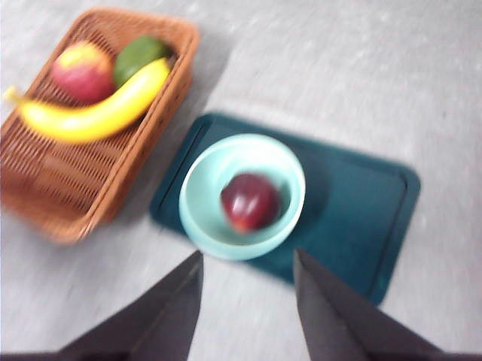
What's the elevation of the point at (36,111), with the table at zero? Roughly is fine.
7 centimetres

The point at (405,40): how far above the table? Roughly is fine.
0 centimetres

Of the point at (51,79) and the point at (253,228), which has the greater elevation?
The point at (51,79)

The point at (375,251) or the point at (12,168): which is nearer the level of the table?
The point at (375,251)

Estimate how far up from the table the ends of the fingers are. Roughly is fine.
23 centimetres

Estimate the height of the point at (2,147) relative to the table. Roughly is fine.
5 centimetres

